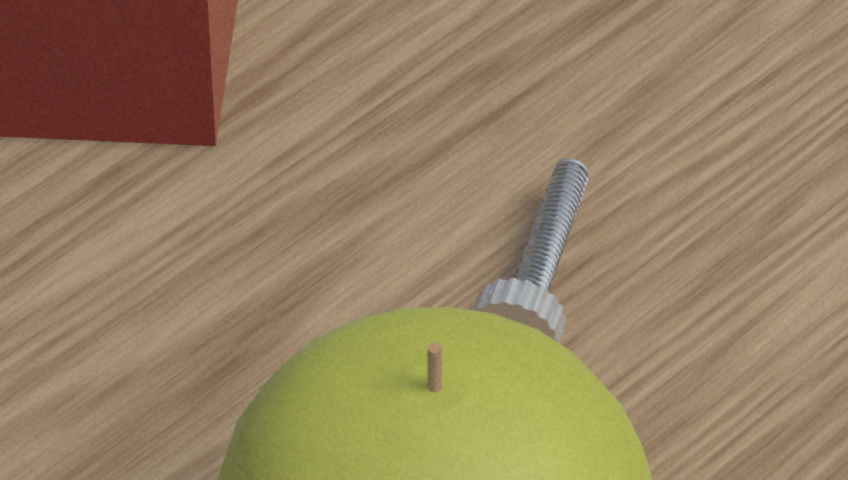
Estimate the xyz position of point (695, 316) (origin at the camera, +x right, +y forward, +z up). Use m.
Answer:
(0.057, 0.750, -0.016)

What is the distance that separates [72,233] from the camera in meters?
0.767

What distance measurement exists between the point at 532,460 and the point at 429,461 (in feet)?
0.060

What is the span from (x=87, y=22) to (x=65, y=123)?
0.100 ft

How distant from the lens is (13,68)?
0.773 meters

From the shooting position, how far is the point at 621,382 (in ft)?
2.417

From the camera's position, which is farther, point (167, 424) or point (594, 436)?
point (167, 424)

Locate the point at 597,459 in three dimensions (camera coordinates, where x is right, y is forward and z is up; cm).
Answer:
(3.1, 63.6, -3.9)

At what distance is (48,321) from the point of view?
749mm

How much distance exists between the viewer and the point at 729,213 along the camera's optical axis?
2.532 feet

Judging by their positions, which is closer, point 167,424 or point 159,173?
point 167,424

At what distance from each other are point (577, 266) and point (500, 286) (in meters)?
0.034

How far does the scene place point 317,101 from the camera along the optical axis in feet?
2.613

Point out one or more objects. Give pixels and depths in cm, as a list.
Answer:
- bolt (541, 257): 74.3 cm

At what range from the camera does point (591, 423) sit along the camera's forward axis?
0.639 m

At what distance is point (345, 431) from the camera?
0.630 metres

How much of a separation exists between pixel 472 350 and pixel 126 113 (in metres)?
0.164

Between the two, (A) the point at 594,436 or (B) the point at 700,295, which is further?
(B) the point at 700,295
